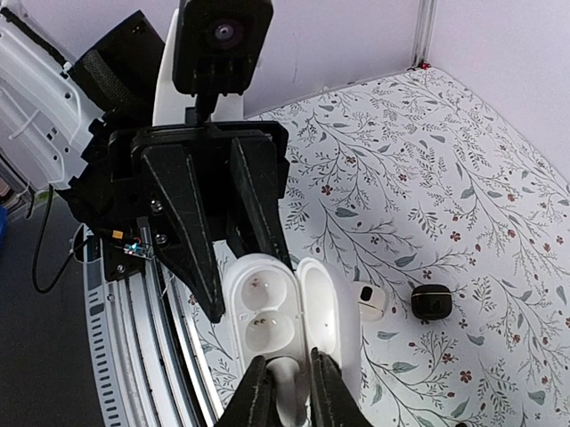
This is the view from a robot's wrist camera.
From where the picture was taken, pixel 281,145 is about 0.175 meters away.
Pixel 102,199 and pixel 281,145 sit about 0.295 meters from each other.
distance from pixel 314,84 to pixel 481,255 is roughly 0.513 meters
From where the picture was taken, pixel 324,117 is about 0.560 meters away.
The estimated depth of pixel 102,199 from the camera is 0.349 meters.
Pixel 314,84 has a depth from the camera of 0.668 meters.
